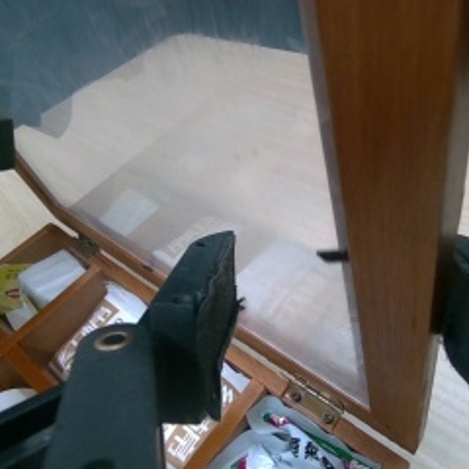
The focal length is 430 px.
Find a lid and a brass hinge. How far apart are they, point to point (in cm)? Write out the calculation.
Lid: pixel (260, 118), depth ~ 6.6 cm
Brass hinge: pixel (309, 399), depth ~ 17.4 cm
Difference across the image ~ 8.7 cm
Depth difference = 17.4 - 6.6 = 10.8 cm
Total distance = sqrt(difference across the image**2 + depth difference**2) = sqrt(8.7**2 + 10.8**2) = 13.9 cm
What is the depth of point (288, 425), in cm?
17.5
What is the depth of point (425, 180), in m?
0.054
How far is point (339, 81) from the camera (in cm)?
5.2
